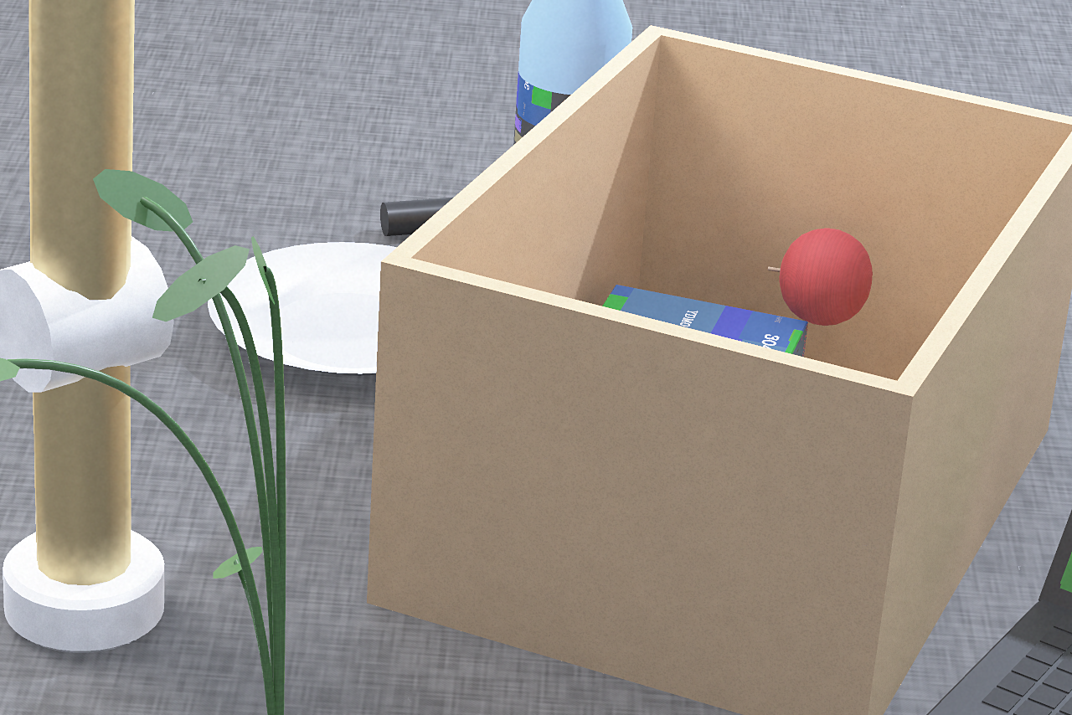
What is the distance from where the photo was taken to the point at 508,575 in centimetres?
161.2

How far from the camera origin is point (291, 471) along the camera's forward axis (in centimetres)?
178.5

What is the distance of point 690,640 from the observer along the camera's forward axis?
62.21 inches

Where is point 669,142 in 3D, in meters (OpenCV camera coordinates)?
(0.088, -0.142, 1.902)

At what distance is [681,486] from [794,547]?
0.225 feet

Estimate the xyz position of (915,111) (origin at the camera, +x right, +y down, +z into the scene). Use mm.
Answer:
(240, -155, 1822)

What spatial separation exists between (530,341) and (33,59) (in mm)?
300

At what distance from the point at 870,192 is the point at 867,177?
0.011 meters

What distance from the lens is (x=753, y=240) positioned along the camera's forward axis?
190.7 centimetres

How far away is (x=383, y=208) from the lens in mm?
2078

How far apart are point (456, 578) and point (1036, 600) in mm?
351

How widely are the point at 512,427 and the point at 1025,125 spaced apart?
1.415 ft

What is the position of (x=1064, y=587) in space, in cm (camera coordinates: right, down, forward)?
(30.9, 13.4, 168.3)

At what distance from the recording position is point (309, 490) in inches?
69.58

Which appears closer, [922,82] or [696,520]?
[696,520]

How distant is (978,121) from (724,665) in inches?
16.84

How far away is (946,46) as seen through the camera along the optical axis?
2.480 metres

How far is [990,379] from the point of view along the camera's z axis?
1.651 meters

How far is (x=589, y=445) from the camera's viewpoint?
155.3cm

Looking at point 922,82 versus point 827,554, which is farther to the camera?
point 922,82
